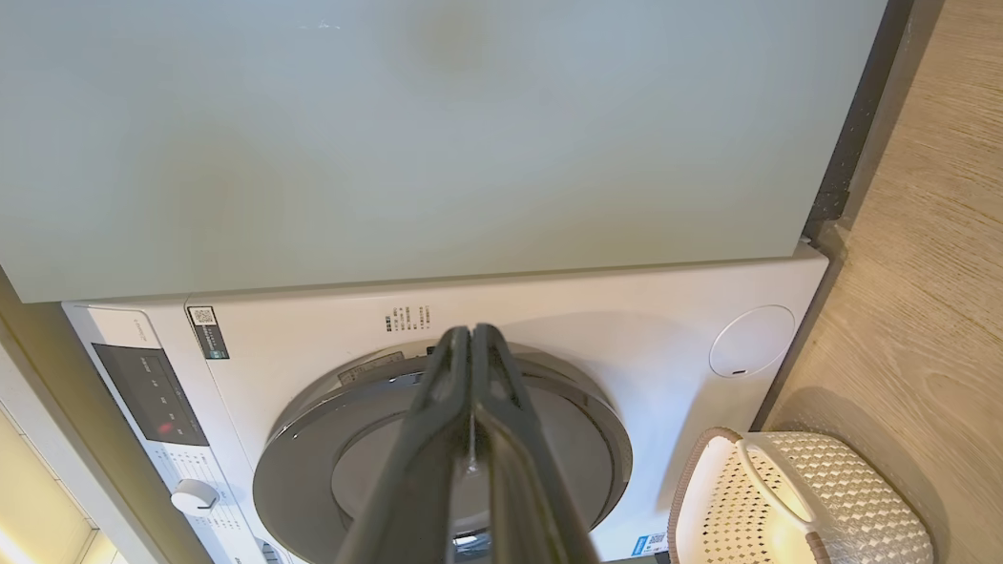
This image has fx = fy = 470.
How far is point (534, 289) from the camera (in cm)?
47.2
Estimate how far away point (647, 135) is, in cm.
40.6
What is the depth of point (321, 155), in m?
0.38
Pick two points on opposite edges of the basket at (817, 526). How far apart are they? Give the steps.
True size ≈ 30.5 cm
Endpoints: (669, 526), (923, 526)
Size in the image = 923 - 669 = 254 px
